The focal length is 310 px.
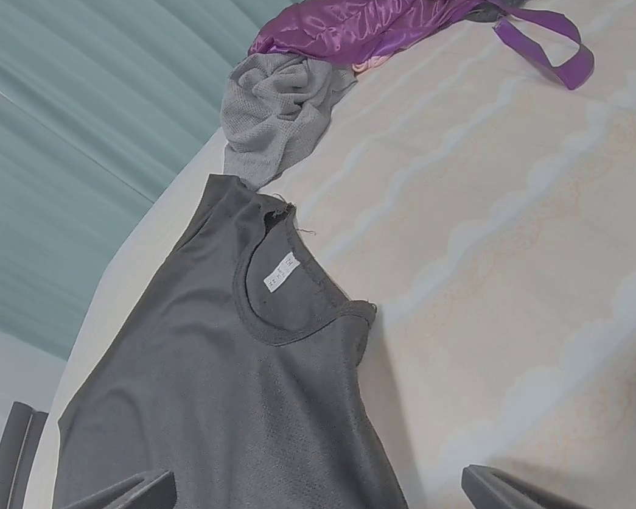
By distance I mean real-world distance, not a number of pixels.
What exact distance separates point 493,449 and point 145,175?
1.812 meters

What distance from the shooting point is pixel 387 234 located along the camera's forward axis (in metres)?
0.195

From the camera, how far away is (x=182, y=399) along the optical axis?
231 mm

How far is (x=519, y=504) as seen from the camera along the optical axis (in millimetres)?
53

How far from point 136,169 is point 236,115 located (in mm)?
1438

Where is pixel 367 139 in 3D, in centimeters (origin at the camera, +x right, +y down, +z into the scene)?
(4.5, -10.7, 28.8)

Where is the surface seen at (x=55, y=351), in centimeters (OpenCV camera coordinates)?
(-211.6, 68.3, 197.6)

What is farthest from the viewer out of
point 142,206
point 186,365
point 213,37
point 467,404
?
point 142,206

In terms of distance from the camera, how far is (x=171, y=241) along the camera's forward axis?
1.921 feet

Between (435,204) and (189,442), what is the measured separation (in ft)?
0.759

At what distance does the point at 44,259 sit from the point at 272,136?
2.069 meters

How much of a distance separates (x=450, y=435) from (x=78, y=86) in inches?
72.82

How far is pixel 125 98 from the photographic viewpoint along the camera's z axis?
132.0cm

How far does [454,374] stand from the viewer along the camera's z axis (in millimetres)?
116

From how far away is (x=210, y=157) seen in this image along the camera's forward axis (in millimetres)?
873

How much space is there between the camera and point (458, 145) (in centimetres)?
20.2

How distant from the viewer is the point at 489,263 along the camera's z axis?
13.7cm

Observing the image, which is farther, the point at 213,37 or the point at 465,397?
the point at 213,37

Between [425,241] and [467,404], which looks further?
[425,241]

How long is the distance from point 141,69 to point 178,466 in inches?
65.18

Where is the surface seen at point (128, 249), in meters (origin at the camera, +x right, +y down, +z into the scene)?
(-0.733, -0.043, 1.117)

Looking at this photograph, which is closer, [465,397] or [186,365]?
[465,397]

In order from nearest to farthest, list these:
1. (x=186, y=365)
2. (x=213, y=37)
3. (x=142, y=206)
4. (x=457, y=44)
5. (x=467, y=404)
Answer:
(x=467, y=404) < (x=186, y=365) < (x=457, y=44) < (x=213, y=37) < (x=142, y=206)
